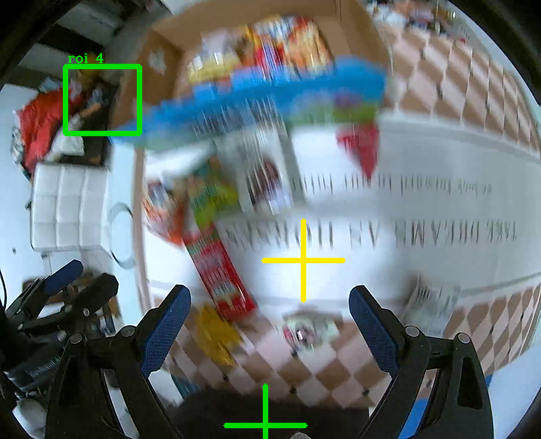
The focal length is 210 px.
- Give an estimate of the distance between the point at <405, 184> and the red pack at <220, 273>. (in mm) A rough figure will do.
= 267
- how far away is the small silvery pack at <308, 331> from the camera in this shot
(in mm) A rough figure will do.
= 248
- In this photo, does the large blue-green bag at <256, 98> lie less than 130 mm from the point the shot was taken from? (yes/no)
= No.
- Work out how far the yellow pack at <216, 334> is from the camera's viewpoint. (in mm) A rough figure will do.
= 290
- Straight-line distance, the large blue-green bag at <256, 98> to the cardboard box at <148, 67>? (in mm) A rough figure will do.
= 221
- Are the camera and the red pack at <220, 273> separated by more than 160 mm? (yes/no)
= Yes.
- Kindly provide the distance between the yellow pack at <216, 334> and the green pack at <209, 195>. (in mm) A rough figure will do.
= 209
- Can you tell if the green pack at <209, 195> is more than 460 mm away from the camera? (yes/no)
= No.
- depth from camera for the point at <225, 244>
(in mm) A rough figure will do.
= 277
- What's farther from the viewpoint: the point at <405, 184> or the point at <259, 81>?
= point at <405, 184>
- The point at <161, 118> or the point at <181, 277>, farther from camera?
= point at <181, 277>
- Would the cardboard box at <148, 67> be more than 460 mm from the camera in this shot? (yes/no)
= No.
